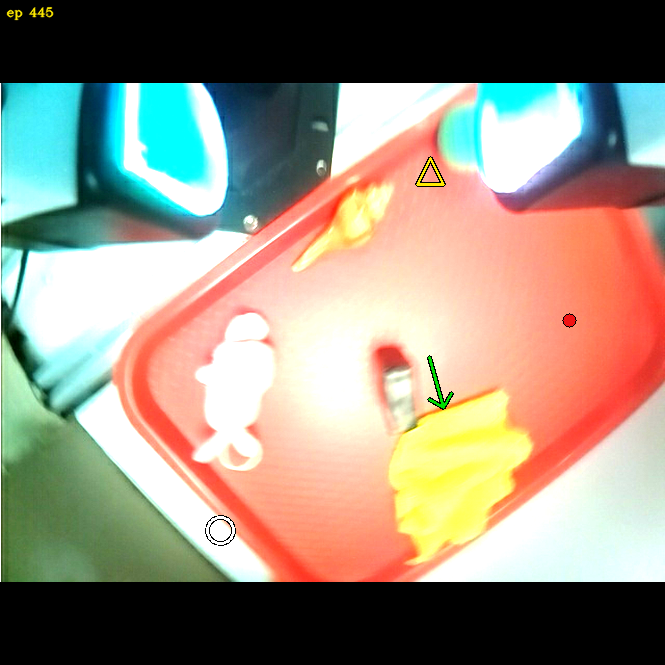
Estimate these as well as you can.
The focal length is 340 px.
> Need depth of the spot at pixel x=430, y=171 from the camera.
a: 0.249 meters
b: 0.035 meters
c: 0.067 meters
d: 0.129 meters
a: 0.249 meters
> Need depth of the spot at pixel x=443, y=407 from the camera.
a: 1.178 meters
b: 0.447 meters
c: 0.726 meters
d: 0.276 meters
d: 0.276 meters
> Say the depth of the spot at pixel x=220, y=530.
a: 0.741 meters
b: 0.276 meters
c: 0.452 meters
b: 0.276 meters
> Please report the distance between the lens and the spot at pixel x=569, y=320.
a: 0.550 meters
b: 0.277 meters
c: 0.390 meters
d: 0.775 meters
b: 0.277 meters
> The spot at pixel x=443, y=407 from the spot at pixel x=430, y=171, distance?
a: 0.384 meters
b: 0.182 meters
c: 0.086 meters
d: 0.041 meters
b: 0.182 meters
